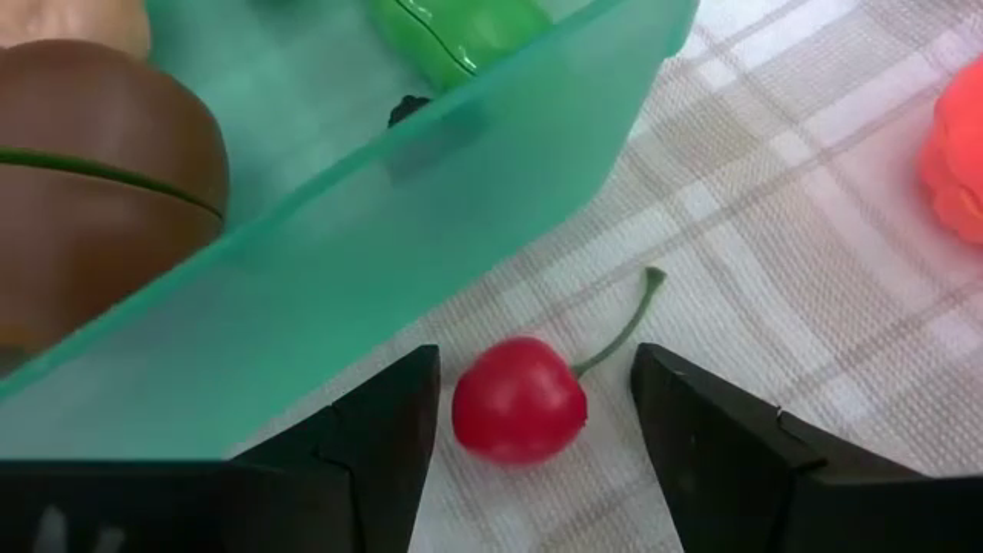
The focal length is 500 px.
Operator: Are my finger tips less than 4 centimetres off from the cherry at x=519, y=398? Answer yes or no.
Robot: yes
